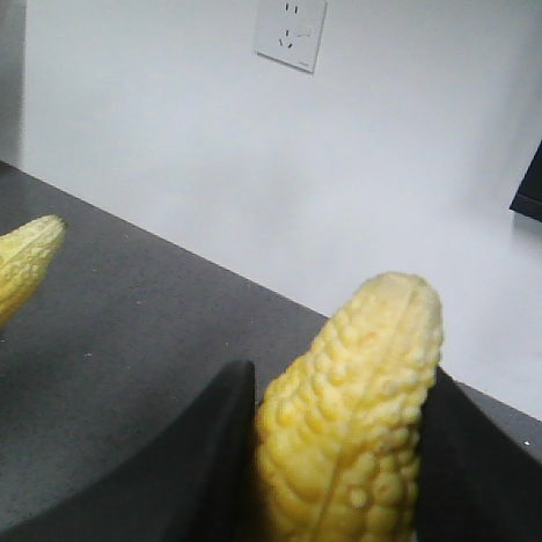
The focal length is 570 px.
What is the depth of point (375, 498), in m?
0.097
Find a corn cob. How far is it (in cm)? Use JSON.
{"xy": [335, 468], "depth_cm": 9.7}
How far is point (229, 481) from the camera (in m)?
0.089
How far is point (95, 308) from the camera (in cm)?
80.8
